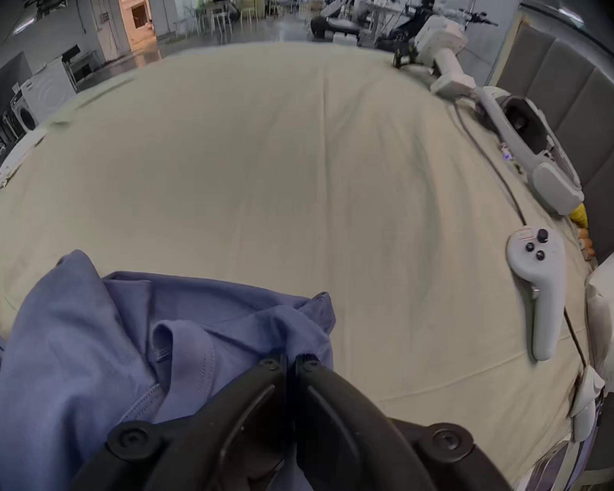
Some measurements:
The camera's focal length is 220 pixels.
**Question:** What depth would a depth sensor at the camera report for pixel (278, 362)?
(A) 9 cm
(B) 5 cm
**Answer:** A

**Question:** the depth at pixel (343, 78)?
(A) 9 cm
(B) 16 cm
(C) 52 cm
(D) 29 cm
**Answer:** D

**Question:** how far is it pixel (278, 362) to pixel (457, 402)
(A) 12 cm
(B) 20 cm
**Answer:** A

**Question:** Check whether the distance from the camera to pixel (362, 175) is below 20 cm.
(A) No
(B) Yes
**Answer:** B

